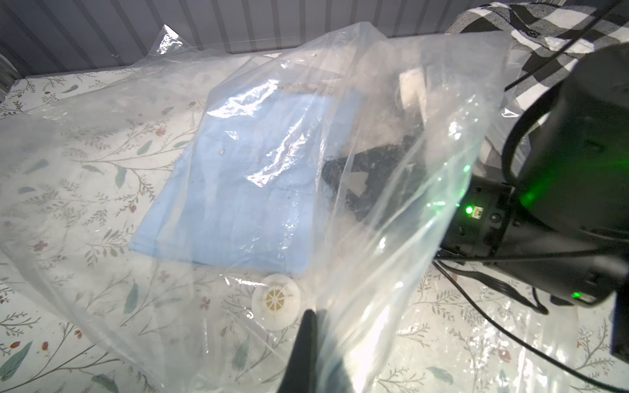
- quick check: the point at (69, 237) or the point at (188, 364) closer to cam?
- It looks like the point at (188, 364) is nearer.
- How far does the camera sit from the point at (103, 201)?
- Close to 0.31 meters.
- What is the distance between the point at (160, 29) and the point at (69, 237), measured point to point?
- Around 0.38 meters.
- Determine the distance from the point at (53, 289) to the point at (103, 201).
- Around 0.11 meters.
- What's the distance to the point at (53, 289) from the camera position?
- It's about 0.25 meters away.
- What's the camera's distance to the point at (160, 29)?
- I'd estimate 0.43 meters.
